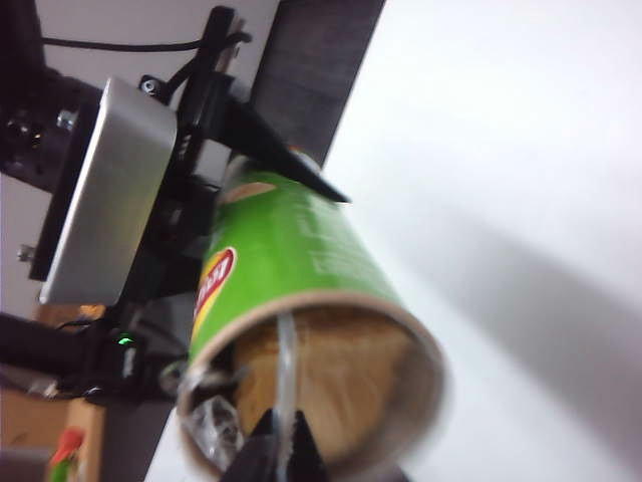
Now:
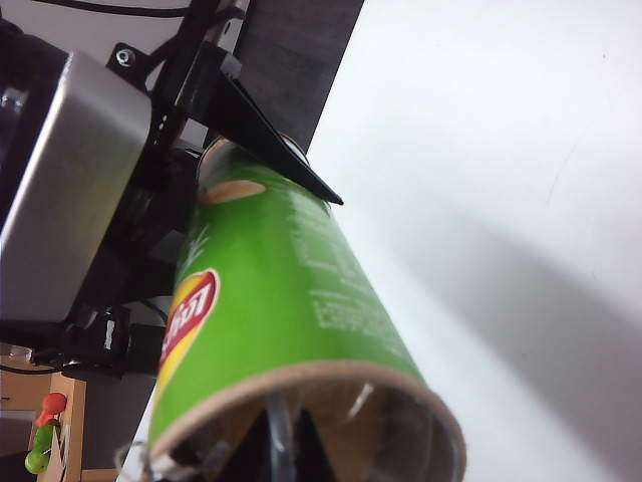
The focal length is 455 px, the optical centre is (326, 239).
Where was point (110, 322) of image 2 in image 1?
[132, 349]
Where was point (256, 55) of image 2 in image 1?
[272, 93]
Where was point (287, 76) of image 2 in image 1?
[301, 112]
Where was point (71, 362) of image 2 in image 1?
[93, 388]
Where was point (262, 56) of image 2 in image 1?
[277, 94]
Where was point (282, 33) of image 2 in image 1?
[296, 72]
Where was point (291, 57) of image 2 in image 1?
[305, 94]
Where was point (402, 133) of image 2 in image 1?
[402, 163]
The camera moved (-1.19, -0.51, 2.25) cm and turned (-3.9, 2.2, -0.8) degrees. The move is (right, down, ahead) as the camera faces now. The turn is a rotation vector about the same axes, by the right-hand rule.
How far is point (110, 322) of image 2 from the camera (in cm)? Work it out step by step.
Match in image 1: (132, 349)
Lens distortion: small
With the camera's turn undone = (132, 349) rotated by (3.9, -2.2, 0.8) degrees = (113, 315)
Parallax in y = 315 - 322 = -7 px, too small to triangulate
Depth by eye ≈ 50.5 cm
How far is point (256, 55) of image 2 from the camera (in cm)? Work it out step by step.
Match in image 1: (272, 93)
Lens distortion: small
With the camera's turn undone = (272, 93) rotated by (3.9, -2.2, 0.8) degrees = (255, 56)
Parallax in x = 255 - 256 = -1 px, too small to triangulate
Depth by eye ≈ 267.1 cm
